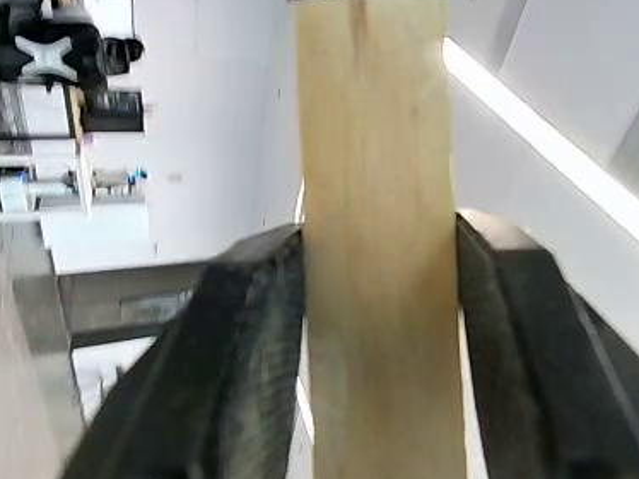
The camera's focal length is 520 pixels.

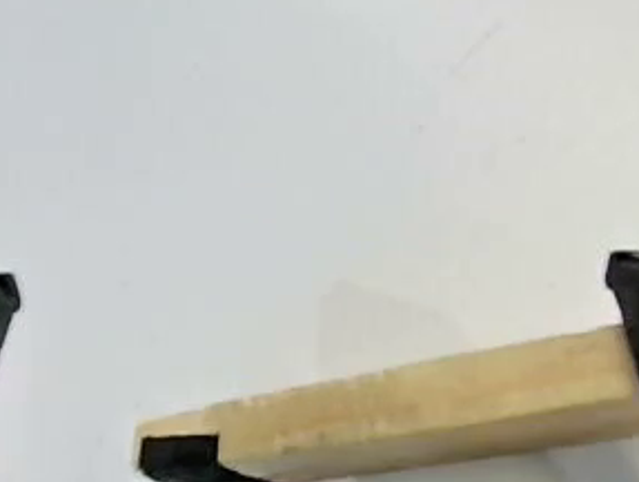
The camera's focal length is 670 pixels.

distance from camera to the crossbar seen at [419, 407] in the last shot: 108 mm
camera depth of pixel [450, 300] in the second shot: 138 mm
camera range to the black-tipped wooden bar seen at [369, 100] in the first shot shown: 88 mm
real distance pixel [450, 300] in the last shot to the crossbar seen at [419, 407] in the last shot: 35 mm
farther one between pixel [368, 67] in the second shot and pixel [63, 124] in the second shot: Pixel [63, 124] in the second shot
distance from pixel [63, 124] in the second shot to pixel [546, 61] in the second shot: 143 mm
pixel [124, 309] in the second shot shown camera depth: 171 mm
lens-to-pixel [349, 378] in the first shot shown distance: 90 mm
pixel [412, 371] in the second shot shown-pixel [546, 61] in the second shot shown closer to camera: Pixel [412, 371] in the second shot shown
